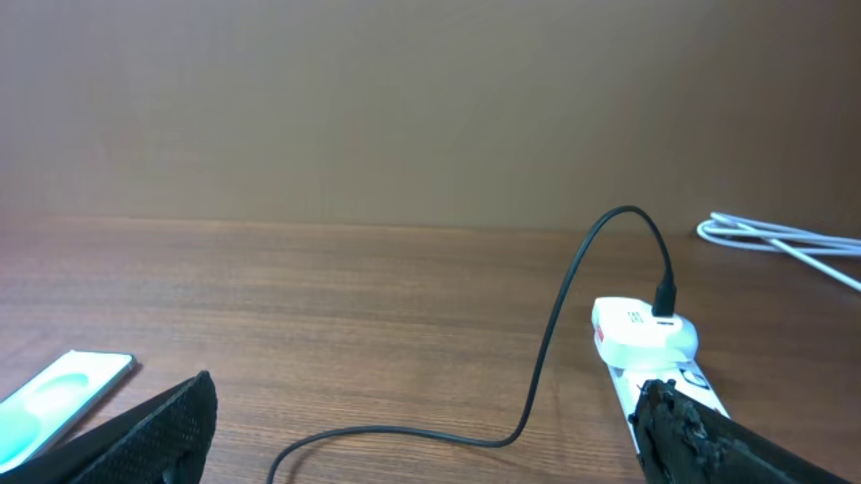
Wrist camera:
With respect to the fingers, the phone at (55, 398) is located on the left.
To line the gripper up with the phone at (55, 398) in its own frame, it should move 29 centimetres left and 18 centimetres down.
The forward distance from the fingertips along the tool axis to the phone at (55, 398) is 18 centimetres.
